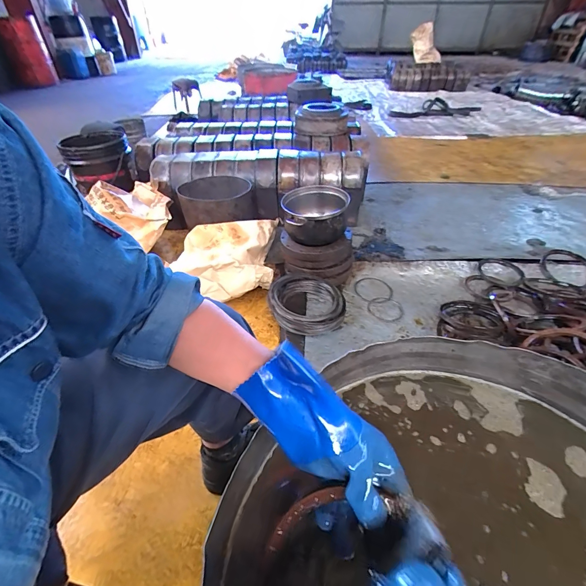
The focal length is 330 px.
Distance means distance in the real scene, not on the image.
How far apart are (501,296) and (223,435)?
3.418 ft

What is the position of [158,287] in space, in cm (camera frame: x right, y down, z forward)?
(-13.9, -0.5, 34.3)

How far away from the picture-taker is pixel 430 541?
0.278 meters

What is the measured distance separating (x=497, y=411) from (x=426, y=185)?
66.47 inches

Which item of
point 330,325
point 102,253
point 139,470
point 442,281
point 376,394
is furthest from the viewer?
point 442,281

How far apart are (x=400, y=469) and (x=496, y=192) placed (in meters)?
2.038

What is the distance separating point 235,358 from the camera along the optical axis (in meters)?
0.352

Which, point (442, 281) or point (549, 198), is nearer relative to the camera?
point (442, 281)

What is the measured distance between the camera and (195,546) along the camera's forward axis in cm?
61.6

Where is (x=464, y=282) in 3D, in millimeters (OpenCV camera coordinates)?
(608, -37, 1173)

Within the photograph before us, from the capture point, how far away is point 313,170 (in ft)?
4.538

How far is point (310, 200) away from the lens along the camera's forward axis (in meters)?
1.140

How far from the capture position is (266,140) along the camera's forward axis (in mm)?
1643

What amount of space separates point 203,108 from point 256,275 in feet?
6.909

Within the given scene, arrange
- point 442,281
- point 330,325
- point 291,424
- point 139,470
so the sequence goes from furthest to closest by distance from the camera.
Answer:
1. point 442,281
2. point 330,325
3. point 139,470
4. point 291,424

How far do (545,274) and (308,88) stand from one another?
2050 mm

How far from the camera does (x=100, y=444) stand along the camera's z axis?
38.4 centimetres

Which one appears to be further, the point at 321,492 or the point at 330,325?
the point at 330,325

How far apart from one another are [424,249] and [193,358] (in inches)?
48.07

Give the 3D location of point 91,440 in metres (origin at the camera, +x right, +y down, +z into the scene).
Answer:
(-0.232, 0.170, 0.383)

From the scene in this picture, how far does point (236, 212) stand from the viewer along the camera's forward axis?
1171 millimetres

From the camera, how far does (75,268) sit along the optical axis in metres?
0.248

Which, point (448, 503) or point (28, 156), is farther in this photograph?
point (448, 503)
